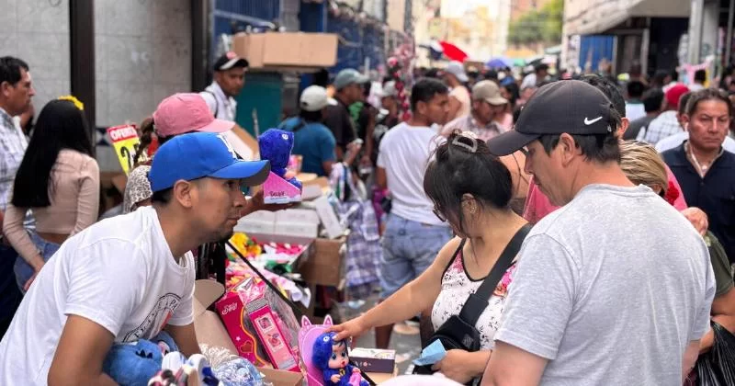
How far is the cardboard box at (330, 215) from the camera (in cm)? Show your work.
Opposite edges: (317, 198), (337, 237)
True size ≈ 33.9 cm
Apparent size = √((337 − 317)² + (237 − 198)²) = 44 px
Focal length ≈ 860 px
Distance = focal length × true size ÷ apparent size = 860 × 33.9 ÷ 44 = 662.6 cm
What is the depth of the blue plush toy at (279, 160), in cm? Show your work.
Opposite edges: (290, 131), (299, 188)
True size ≈ 23.7 cm
Apparent size = √((299 − 290)² + (188 − 131)²) = 58 px
Distance = focal length × true size ÷ apparent size = 860 × 23.7 ÷ 58 = 351.4 cm
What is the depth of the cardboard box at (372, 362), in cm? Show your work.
Opposite edges: (349, 359), (395, 362)
True size ≈ 19.5 cm
Apparent size = √((395 − 349)² + (362 − 359)²) = 46 px
Distance = focal length × true size ÷ apparent size = 860 × 19.5 ÷ 46 = 364.6 cm
